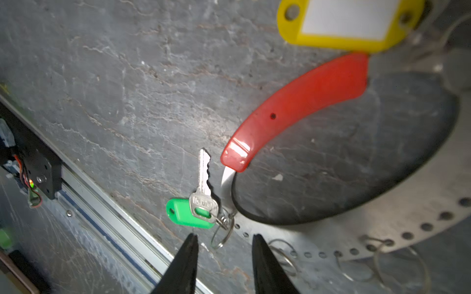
Operator: If someone wrongly assumed the yellow tag at <367, 26> and the green tag at <179, 211> were equally far from the camera, would they underestimate or overestimate how big the yellow tag at <367, 26> is compared with the green tag at <179, 211>?
(a) underestimate (b) overestimate
Robot: b
Operator: The arm nudges the yellow tag at <367, 26> directly toward the green tag at <179, 211>. In which image direction does the yellow tag at <367, 26> move, left or right?
(a) right (b) left
Robot: b
Operator: Suppose the yellow tag at <367, 26> stays put and the green tag at <179, 211> is blown toward it. Would the green tag at <179, 211> drift to the right in the photo?
(a) yes (b) no
Robot: a
Operator: In a coordinate system for this image where y increases upward, would the silver key at <202, 201> get a lower y value than the yellow tag at <367, 26>?
(a) no (b) yes
Robot: b
Operator: If the gripper always grabs whichever remaining object is closest to the camera, would it grab the yellow tag at <367, 26> later than the silver key at <202, 201>?
(a) yes (b) no
Robot: b
